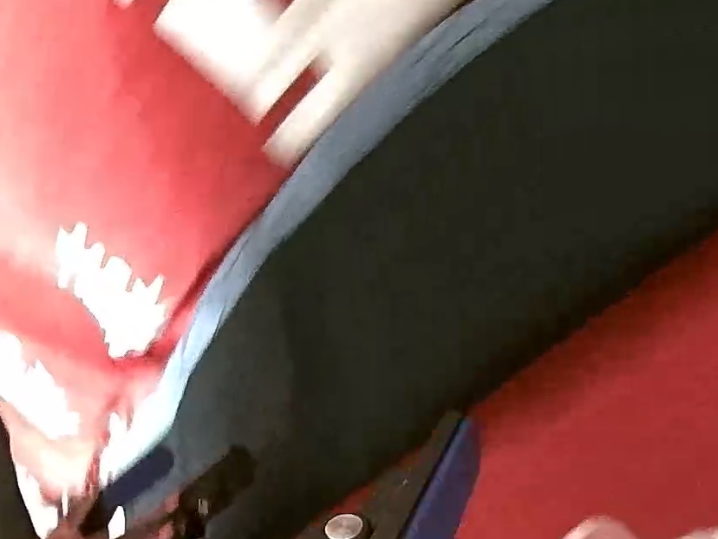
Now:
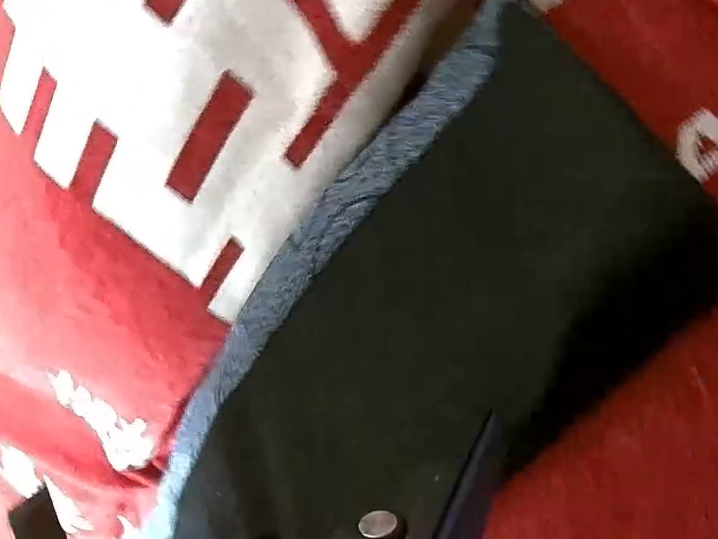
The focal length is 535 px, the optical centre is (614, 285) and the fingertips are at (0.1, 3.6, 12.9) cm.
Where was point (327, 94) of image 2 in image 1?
out of view
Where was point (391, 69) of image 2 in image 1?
out of view
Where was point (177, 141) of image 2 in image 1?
out of view
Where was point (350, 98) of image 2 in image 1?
out of view
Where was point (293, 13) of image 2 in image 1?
out of view
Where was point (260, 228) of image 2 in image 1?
[354, 49]
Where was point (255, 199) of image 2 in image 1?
[356, 16]
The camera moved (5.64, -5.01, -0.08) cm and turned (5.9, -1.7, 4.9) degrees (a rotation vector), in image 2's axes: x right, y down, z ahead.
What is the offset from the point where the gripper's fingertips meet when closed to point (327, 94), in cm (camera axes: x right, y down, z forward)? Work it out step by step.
In image 1: out of view, so can't triangulate
Estimated depth ≈ 19.7 cm
Right of the camera ≈ -12.4 cm
Down from the camera ≈ -8.3 cm
Offset = (right, down, depth) - fingertips = (-12.4, -8.3, 19.7) - (0.1, 3.6, 12.9) = (-12.5, -11.9, 6.8) cm
Between the fingers? no
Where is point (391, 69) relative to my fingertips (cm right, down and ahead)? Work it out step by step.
In image 1: out of view, so can't triangulate
Estimated depth ≈ 19.7 cm
Right of the camera ≈ -9.3 cm
Down from the camera ≈ -9.0 cm
Offset = (right, down, depth) - fingertips = (-9.3, -9.0, 19.7) - (0.1, 3.6, 12.9) = (-9.4, -12.6, 6.8) cm
Between the fingers? no
